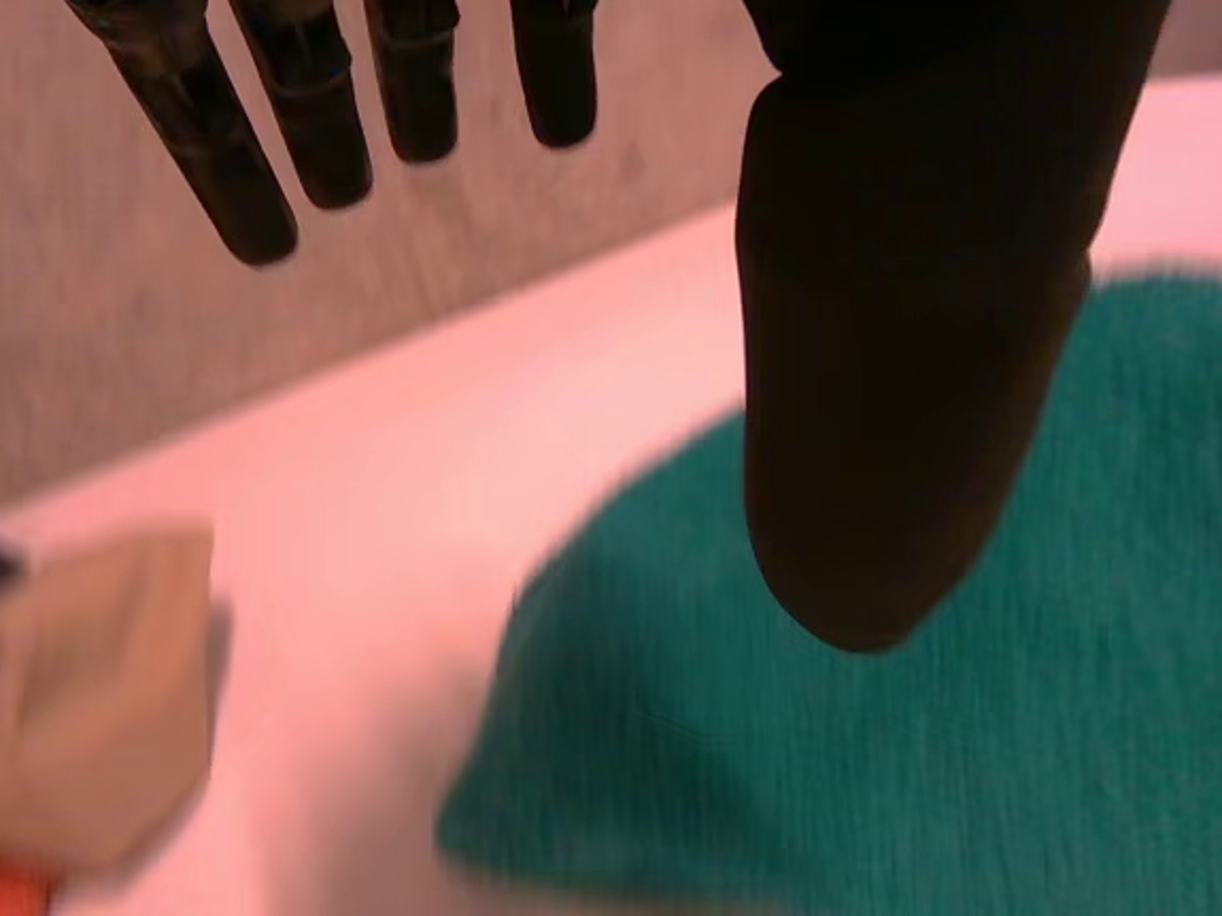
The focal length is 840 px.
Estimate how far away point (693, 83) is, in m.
0.754
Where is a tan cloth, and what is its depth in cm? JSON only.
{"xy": [47, 696], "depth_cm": 23.7}
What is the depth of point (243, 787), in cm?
26.3
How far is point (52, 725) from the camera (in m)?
0.234
